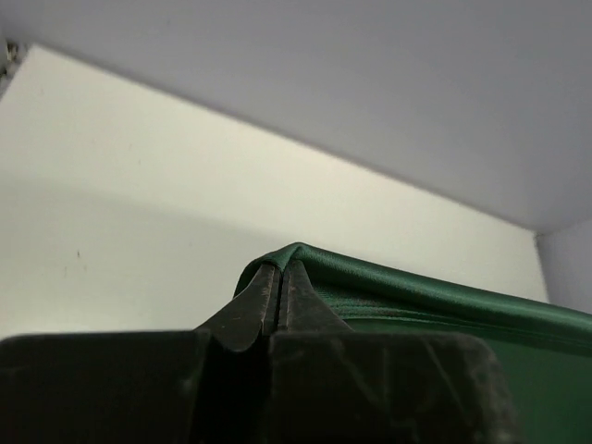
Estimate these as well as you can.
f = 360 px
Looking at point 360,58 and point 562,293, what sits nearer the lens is point 360,58.
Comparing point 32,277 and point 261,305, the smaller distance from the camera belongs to point 261,305.
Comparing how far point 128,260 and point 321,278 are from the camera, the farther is point 128,260.
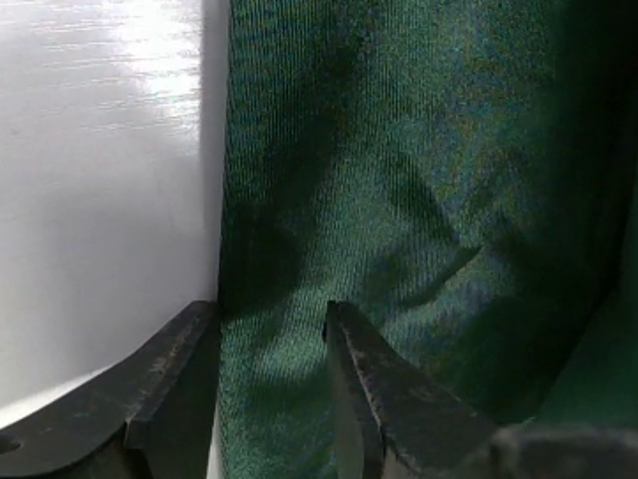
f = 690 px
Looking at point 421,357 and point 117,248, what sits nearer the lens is point 117,248.
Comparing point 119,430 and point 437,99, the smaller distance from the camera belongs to point 119,430.
